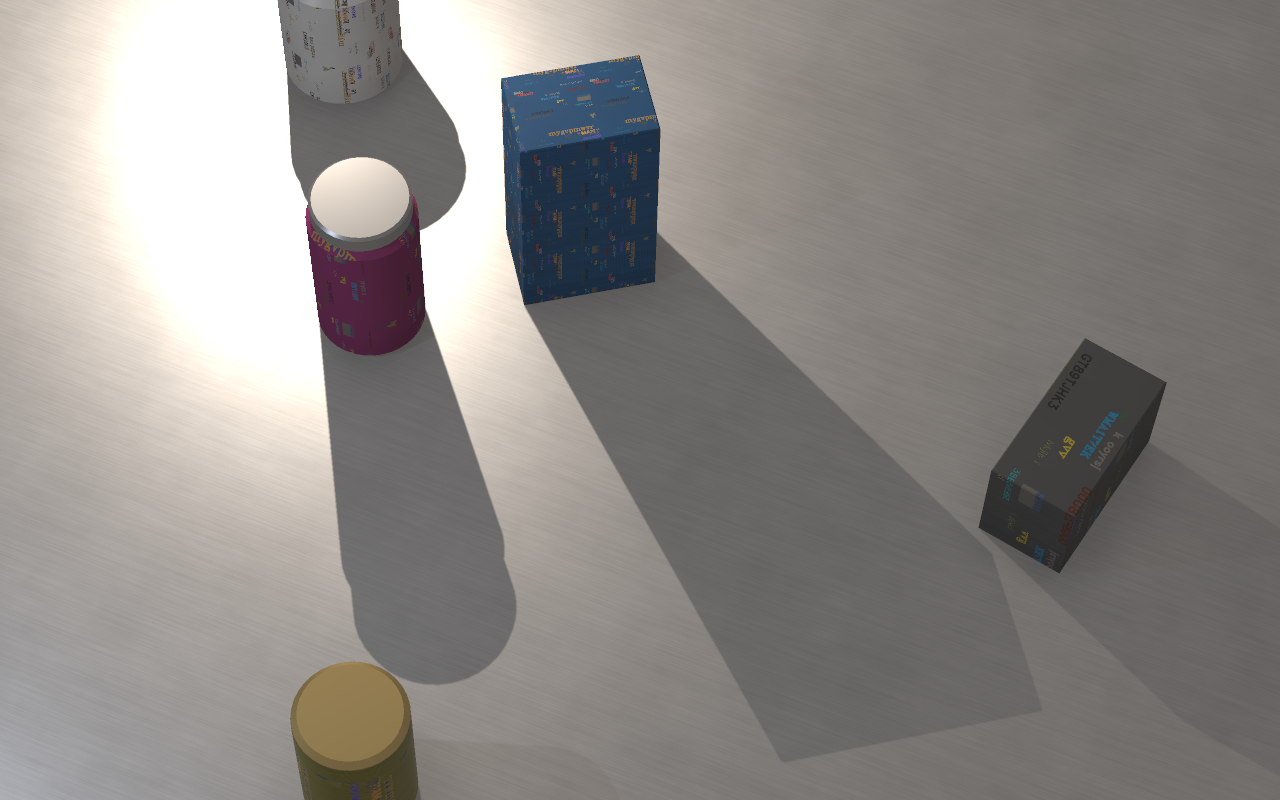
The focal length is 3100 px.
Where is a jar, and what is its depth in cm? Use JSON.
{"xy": [366, 256], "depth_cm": 206.1}
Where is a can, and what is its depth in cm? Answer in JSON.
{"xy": [354, 735], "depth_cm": 189.3}
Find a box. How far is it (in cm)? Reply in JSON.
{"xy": [581, 178], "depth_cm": 207.6}
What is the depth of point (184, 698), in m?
2.026
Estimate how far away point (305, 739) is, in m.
1.891
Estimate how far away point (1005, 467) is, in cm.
203.7
